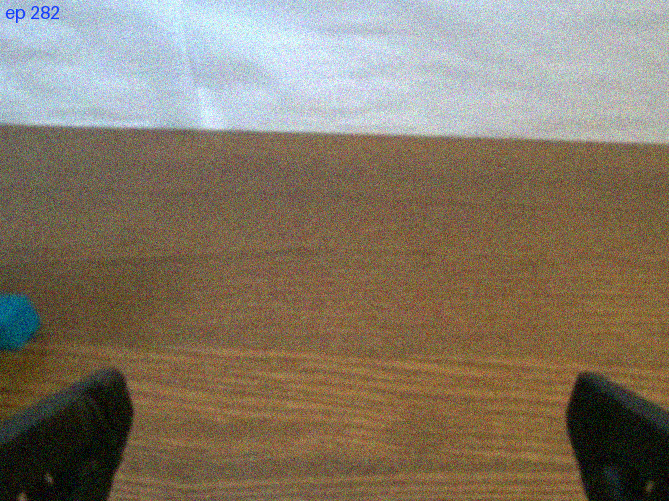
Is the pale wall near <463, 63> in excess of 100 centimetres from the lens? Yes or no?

no

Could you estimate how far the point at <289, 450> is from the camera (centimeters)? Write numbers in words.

twenty-six centimetres

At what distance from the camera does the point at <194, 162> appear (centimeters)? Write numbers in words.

fifty-five centimetres

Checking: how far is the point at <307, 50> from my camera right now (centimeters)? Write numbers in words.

fifty-six centimetres

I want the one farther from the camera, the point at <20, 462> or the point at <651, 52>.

the point at <651, 52>

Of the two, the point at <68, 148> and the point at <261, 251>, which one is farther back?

the point at <68, 148>

